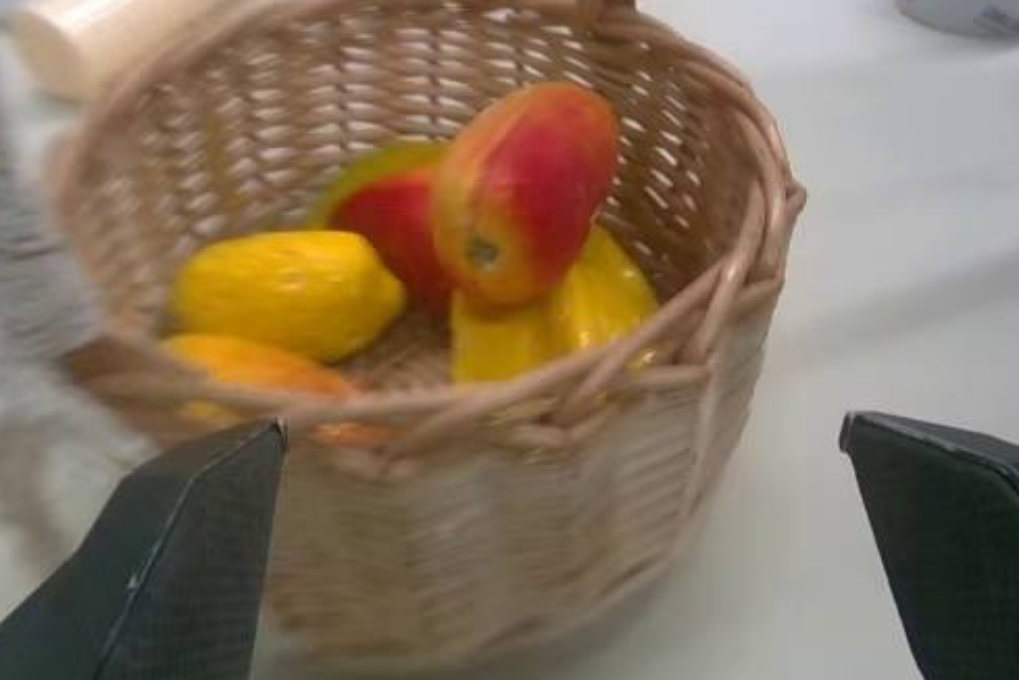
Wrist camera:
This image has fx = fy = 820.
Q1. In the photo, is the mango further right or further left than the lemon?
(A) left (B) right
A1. (B) right

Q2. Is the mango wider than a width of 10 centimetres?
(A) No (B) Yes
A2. (A) No

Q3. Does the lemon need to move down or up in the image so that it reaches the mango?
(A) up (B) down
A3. (A) up

